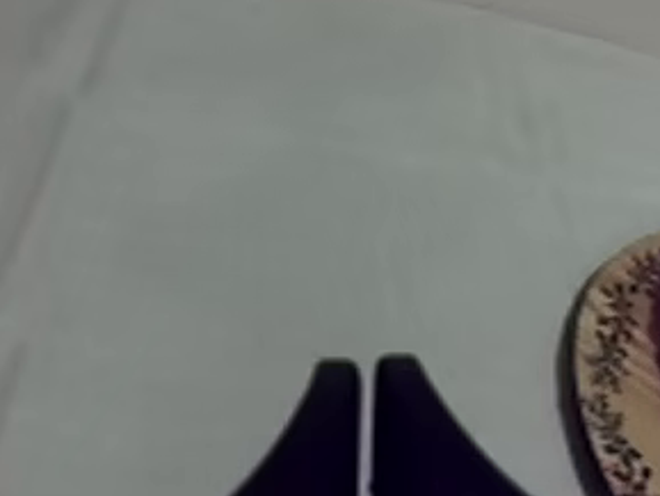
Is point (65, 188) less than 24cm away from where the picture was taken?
no
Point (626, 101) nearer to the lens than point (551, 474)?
no
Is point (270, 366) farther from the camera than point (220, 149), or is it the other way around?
point (220, 149)
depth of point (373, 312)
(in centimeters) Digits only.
40.5
